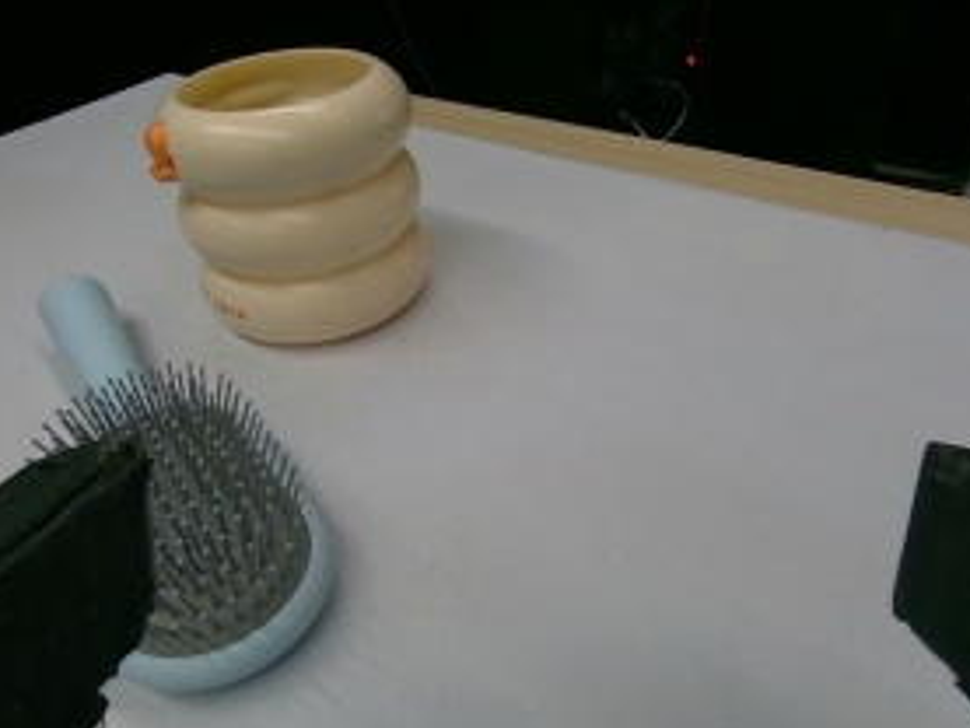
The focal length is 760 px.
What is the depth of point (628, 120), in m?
1.590
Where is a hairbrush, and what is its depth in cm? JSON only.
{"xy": [239, 533], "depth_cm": 20.7}
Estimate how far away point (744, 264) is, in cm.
34.7
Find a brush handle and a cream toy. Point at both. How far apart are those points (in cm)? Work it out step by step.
Brush handle: pixel (85, 323), depth ≈ 31.2 cm
Cream toy: pixel (274, 134), depth ≈ 26.6 cm
Offset across the image ≈ 10.8 cm
Depth offset = 31.2 - 26.6 = 4.6 cm
Straight-line distance = sqrt(offset across the image^2 + depth offset^2) = sqrt(10.8^2 + 4.6^2) = 11.7 cm
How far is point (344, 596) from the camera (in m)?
0.226
